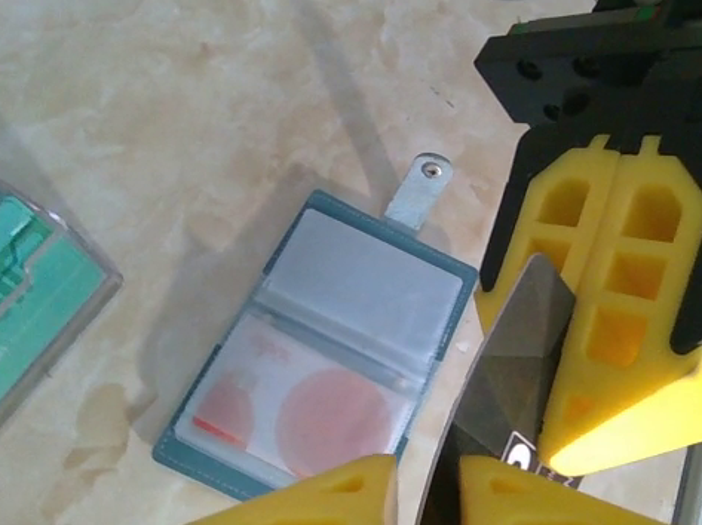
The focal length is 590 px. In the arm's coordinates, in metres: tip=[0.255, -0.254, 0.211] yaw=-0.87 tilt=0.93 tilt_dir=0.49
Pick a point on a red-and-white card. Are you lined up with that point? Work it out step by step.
Red-and-white card: at (306, 415)
Spot straight below the gripper: (427, 484)
Gap right in the image ≈ -0.005 m
Gap up in the image ≈ 0.047 m
Image right, in the arm's axes = (cos(yaw), sin(yaw)) = (cos(-0.87), sin(-0.87)) = (0.645, -0.764)
Image up, in the arm's axes = (-sin(yaw), cos(yaw)) = (0.764, 0.645)
Move = gap right · image right + gap up · image up = -0.005 · (0.645, -0.764) + 0.047 · (0.764, 0.645) = (0.033, 0.034) m
Target = tip + move = (0.255, -0.254) + (0.033, 0.034) = (0.288, -0.220) m
Length of the move = √(0.033² + 0.034²) = 0.047 m
Lined up (within 0.02 m)? 0.047 ≥ 0.02, so no
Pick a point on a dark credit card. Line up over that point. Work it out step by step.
Dark credit card: at (518, 356)
Spot straight below the gripper: (427, 484)
Gap right in the image ≈ 0.015 m
Gap up in the image ≈ 0.021 m
Image right, in the arm's axes = (cos(yaw), sin(yaw)) = (cos(-0.87), sin(-0.87)) = (0.645, -0.764)
Image up, in the arm's axes = (-sin(yaw), cos(yaw)) = (0.764, 0.645)
Move = gap right · image right + gap up · image up = 0.015 · (0.645, -0.764) + 0.021 · (0.764, 0.645) = (0.026, 0.002) m
Target = tip + move = (0.255, -0.254) + (0.026, 0.002) = (0.281, -0.252) m
Length of the move = √(0.026² + 0.002²) = 0.026 m
Lined up before the move (within 0.02 m)? 0.026 ≥ 0.02, so no
